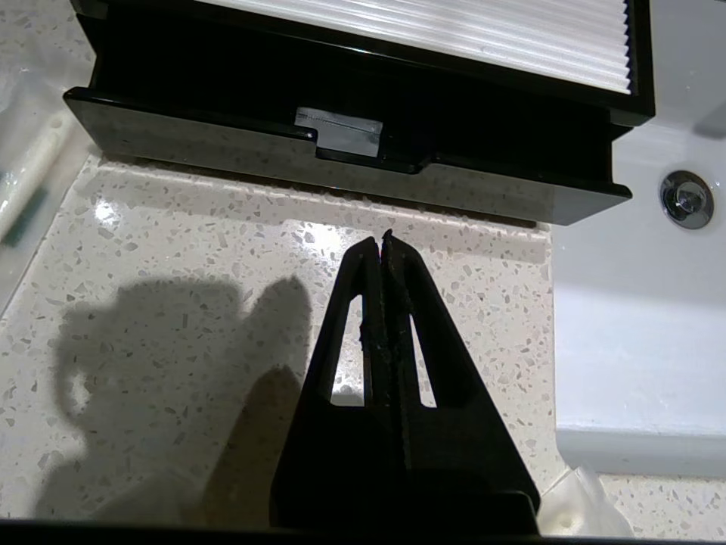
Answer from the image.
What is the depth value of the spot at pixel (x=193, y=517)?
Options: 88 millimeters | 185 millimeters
185 millimeters

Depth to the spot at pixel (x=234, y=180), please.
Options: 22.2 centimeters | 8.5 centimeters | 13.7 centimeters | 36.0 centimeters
22.2 centimeters

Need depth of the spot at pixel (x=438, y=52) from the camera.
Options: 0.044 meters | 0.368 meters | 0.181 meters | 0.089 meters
0.181 meters

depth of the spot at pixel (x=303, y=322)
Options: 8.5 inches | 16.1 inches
8.5 inches

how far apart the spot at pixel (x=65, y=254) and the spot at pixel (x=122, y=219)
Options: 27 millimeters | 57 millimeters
27 millimeters

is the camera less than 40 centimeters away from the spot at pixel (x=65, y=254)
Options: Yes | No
Yes

